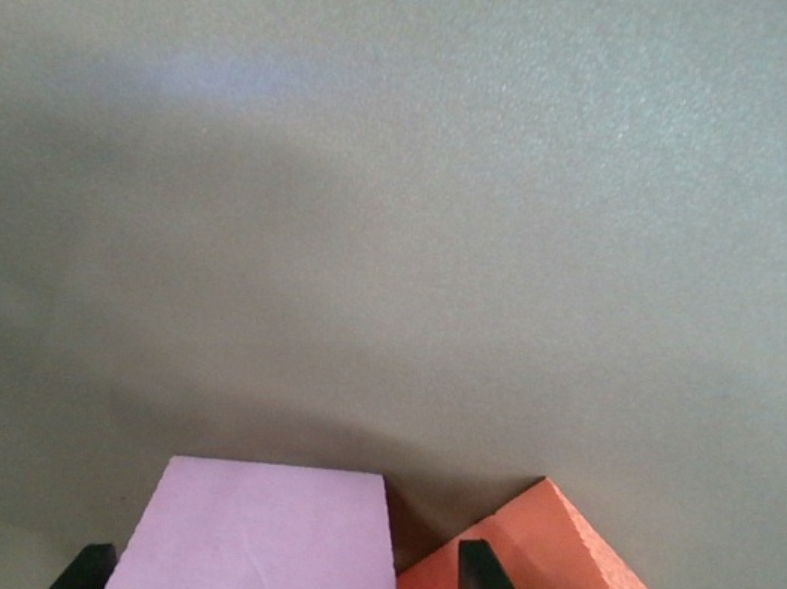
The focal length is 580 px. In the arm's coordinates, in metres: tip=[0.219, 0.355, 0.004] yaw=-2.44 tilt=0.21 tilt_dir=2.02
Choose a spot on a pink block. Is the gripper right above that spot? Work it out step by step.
Pink block: at (253, 582)
Where the gripper would land: (293, 526)
Error right in the picture ≈ -0.004 m
Error up in the picture ≈ 0.019 m (measured parallel to the ground, though from here the point appears below the landing spot)
Picture right, in the arm's axes = (cos(yaw), sin(yaw)) = (cos(-2.44), sin(-2.44)) = (-0.764, -0.645)
Picture up, in the arm's axes = (-sin(yaw), cos(yaw)) = (0.645, -0.764)
Move = error right · picture right + error up · picture up = -0.004 · (-0.764, -0.645) + 0.019 · (0.645, -0.764) = (0.015, -0.012) m
New position = tip + move = (0.219, 0.355) + (0.015, -0.012) = (0.234, 0.343) m
Length of the move = √(0.015² + (-0.012)²) = 0.019 m
Lined up (within 0.02 m)? 0.019 < 0.02, so yes
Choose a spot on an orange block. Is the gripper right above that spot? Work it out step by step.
Orange block: at (558, 564)
Where the gripper would land: (293, 526)
Error right in the picture ≈ 0.066 m
Error up in the picture ≈ 0.013 m (measured parallel to the ground, though from here the point appears below the landing spot)
Picture right, in the arm's axes = (cos(yaw), sin(yaw)) = (cos(-2.44), sin(-2.44)) = (-0.764, -0.645)
Picture up, in the arm's axes = (-sin(yaw), cos(yaw)) = (0.645, -0.764)
Move = error right · picture right + error up · picture up = 0.066 · (-0.764, -0.645) + 0.013 · (0.645, -0.764) = (-0.042, -0.053) m
New position = tip + move = (0.219, 0.355) + (-0.042, -0.053) = (0.177, 0.302) m
Length of the move = √((-0.042)² + (-0.053)²) = 0.068 m
Lined up (within 0.02 m)? 0.068 ≥ 0.02, so no
